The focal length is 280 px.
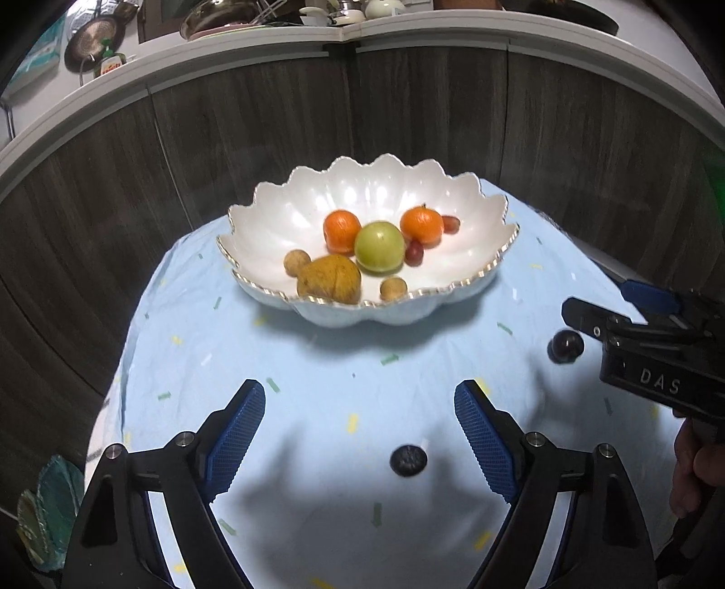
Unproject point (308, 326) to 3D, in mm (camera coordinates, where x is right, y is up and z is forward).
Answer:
(-42, -15, 233)

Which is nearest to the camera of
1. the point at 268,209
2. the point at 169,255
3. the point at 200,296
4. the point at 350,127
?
the point at 200,296

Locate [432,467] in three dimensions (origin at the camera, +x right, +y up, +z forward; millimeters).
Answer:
(44, -96, 145)

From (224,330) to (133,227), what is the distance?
0.332 meters

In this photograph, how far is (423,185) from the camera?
12.75 inches

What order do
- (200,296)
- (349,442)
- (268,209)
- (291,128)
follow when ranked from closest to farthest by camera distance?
1. (349,442)
2. (200,296)
3. (268,209)
4. (291,128)

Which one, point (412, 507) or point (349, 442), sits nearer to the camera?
point (412, 507)

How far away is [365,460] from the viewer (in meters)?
0.153

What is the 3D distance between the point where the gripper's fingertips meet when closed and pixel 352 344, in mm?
87

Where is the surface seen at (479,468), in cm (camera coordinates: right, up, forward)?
(7.4, -9.8, 13.9)

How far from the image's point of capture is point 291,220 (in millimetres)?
319

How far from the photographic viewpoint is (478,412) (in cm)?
8.6

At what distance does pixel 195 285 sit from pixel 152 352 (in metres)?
0.096

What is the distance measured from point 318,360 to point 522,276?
0.218m

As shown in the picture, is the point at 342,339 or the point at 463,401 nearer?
the point at 463,401

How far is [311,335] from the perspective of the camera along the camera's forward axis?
0.741 ft

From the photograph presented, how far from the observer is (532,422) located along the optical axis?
152 millimetres

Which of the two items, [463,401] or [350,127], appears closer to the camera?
[463,401]

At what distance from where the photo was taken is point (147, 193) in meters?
0.345

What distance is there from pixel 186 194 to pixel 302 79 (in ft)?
1.105

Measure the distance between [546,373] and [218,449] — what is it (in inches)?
8.53

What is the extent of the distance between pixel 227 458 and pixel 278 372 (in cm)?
13.3

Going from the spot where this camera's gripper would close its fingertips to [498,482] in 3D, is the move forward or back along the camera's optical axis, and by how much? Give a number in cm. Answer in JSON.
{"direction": "back", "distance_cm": 6.5}

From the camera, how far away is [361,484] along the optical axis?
142mm

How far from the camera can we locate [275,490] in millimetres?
140

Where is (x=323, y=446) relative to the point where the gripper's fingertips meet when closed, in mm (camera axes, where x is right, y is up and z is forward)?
(-22, -53, 31)

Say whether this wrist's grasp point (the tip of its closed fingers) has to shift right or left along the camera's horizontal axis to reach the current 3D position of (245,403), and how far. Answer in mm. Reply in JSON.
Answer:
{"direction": "left", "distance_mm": 40}
